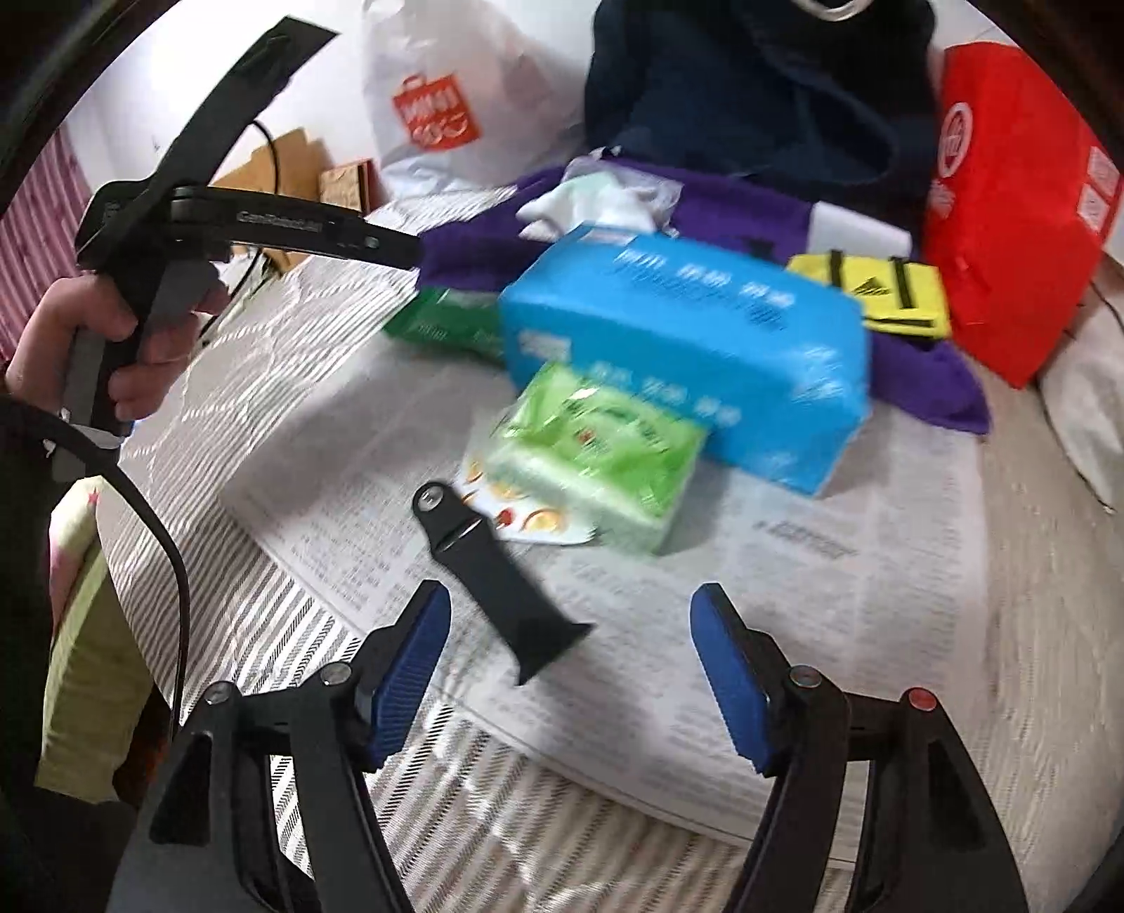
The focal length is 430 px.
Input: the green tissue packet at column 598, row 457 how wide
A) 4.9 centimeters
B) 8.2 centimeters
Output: A
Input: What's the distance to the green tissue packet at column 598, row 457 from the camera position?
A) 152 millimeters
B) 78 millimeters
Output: A
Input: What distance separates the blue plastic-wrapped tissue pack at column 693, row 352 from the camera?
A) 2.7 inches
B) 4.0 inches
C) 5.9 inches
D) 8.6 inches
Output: C
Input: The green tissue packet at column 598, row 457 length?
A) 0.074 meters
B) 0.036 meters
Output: A
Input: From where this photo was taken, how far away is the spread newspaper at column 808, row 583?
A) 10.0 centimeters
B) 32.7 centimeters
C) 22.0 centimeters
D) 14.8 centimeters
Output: D
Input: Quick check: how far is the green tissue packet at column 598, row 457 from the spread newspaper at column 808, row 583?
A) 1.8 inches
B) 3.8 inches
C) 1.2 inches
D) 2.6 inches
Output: B
